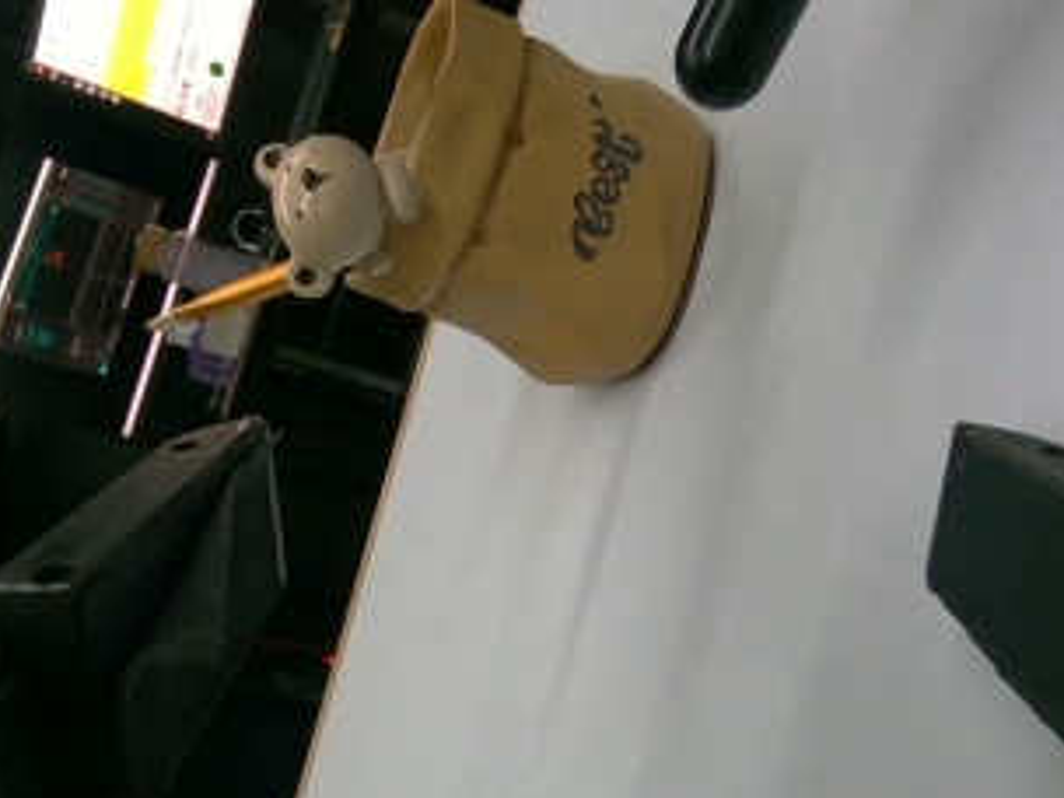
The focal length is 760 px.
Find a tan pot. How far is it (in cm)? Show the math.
Pixel: (561, 152)
Endpoints: (472, 331), (593, 75)
Span in pixels = √((593 − 472)² + (331 − 75)²) = 283 px
True span ≈ 7.0 cm
Distance from the camera = focal length × true span / span in pixels = 760 × 7.0 / 283 = 18.8 cm
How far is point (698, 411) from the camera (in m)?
0.18
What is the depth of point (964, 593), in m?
0.09
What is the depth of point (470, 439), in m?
0.32
